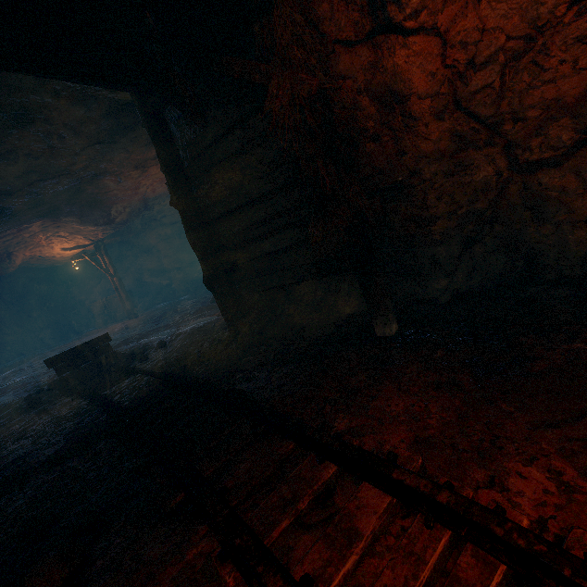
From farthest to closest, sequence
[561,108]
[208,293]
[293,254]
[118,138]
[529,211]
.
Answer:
[208,293] → [118,138] → [293,254] → [529,211] → [561,108]

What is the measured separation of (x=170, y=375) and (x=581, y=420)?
14.4 feet

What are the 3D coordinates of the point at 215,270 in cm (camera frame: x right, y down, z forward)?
(-130, -37, 494)

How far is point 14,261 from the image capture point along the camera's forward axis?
1433 centimetres

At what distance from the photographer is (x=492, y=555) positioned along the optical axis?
1138 mm

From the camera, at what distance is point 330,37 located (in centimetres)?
305

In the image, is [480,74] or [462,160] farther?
[462,160]

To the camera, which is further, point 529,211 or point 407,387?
point 529,211

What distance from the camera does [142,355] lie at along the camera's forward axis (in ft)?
21.4

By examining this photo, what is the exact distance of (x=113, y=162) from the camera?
7.97 meters

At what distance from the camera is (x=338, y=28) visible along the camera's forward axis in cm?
304

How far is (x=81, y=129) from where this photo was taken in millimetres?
6150

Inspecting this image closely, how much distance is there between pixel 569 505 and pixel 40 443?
200 inches

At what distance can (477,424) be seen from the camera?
194cm

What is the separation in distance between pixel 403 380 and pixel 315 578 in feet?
4.97

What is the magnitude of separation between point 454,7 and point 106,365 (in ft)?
27.1

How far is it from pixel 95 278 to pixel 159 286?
15.4 ft

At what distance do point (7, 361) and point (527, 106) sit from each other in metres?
27.4

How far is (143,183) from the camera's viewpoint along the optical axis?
35.1ft

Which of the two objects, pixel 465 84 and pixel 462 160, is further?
pixel 462 160

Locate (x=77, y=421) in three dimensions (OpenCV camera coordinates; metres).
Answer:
(-3.00, 1.78, 4.11)

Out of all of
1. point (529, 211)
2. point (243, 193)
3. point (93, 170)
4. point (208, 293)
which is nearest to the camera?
point (529, 211)

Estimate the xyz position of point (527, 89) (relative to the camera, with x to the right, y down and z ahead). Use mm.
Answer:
(2110, -1841, 2681)
